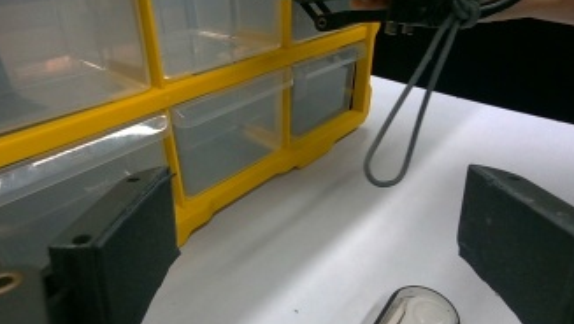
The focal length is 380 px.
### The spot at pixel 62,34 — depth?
18.9 cm.

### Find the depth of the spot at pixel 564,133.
45.4 cm.

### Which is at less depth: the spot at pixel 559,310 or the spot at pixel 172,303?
The spot at pixel 559,310.

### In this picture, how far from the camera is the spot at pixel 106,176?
23.4 cm.

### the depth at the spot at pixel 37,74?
18.7 cm.

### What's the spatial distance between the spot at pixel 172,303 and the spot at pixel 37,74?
15.4 cm.

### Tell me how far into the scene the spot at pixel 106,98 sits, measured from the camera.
21.6 cm.

